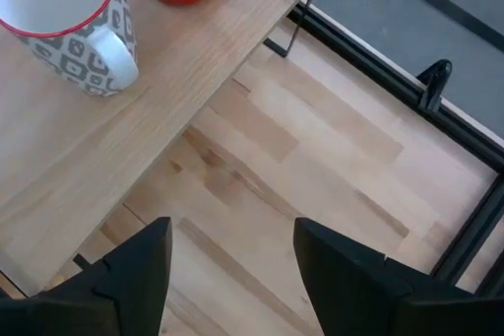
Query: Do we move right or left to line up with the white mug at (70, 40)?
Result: left
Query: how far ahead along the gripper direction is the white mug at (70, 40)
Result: roughly 119 millimeters
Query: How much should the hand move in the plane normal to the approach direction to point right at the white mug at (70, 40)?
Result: left: 99 millimeters / up: 66 millimeters
